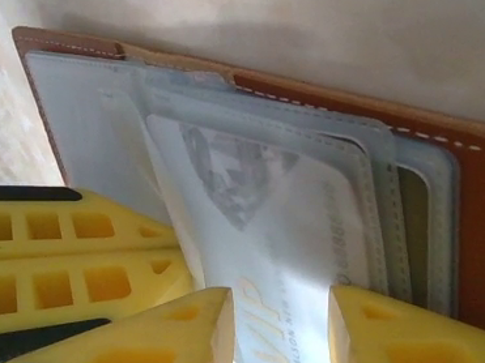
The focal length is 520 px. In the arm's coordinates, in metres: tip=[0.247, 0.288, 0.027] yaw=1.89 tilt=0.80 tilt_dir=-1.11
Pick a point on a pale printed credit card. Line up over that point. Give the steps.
Pale printed credit card: at (271, 234)
Where the gripper would land: (311, 286)
Offset right in the picture: about -0.010 m
Offset up in the picture: about 0.008 m
Picture right, in the arm's axes = (cos(yaw), sin(yaw)) = (cos(1.89), sin(1.89)) = (-0.314, 0.949)
Picture up, in the arm's axes = (-sin(yaw), cos(yaw)) = (-0.949, -0.314)
Move = offset right * picture right + offset up * picture up = -0.010 * (-0.314, 0.949) + 0.008 * (-0.949, -0.314) = (-0.004, -0.012) m
Target = tip + move = (0.247, 0.288) + (-0.004, -0.012) = (0.243, 0.276) m
Length of the move = sqrt((-0.004)^2 + (-0.012)^2) = 0.013 m
Lined up before the move (within 0.02 m)? 0.013 < 0.02, so yes
